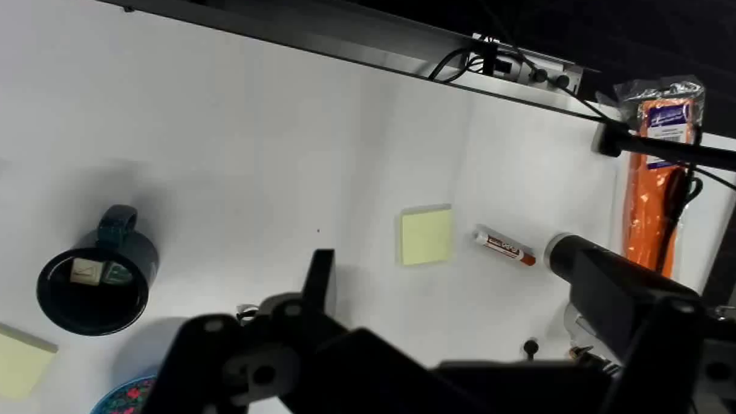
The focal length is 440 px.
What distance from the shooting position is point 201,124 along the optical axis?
0.54 meters

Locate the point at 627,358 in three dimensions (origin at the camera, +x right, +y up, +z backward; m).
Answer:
(0.053, -0.031, -0.091)

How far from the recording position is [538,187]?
2.243ft

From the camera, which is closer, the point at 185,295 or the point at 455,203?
the point at 185,295

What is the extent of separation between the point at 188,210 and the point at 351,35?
1.012 feet

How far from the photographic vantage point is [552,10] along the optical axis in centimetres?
151.6

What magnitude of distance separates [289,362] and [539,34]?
5.473 ft

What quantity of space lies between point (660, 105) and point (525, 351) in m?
0.45

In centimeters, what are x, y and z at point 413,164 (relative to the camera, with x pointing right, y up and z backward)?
(6.5, 6.0, -62.5)

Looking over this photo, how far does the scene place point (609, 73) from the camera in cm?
162.4

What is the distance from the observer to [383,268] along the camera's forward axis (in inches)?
25.91

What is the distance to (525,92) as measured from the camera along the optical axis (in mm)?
652

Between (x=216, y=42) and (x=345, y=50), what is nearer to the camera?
(x=216, y=42)

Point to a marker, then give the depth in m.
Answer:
(505, 248), 0.686 m

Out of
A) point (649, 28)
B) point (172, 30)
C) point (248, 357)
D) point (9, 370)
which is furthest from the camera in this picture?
point (649, 28)

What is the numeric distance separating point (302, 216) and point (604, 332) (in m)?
0.50

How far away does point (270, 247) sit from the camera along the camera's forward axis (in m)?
0.61

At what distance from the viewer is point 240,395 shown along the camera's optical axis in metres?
0.11
